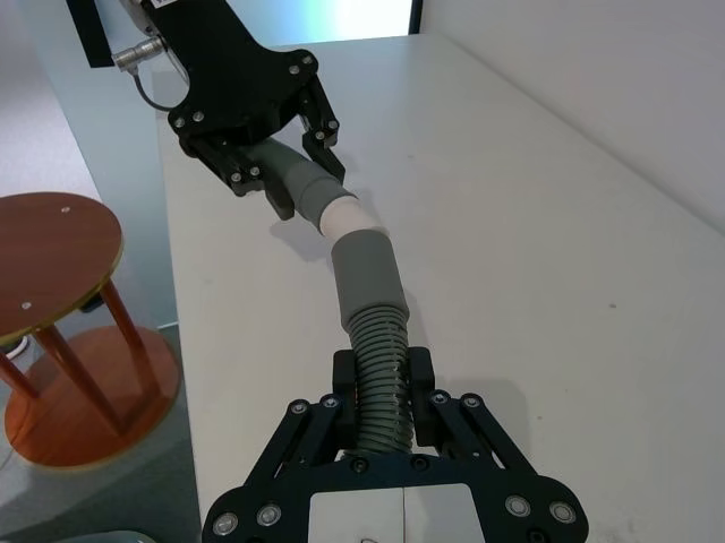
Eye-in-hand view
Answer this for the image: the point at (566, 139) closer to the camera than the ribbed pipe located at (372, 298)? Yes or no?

no

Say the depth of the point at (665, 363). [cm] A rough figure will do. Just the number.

33

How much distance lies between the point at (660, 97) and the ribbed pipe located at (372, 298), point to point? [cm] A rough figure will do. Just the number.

48

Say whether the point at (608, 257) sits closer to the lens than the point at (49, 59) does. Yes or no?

yes

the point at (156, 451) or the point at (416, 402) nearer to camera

point at (416, 402)

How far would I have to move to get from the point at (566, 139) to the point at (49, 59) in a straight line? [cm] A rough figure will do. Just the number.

89

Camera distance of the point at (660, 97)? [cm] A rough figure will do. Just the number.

47

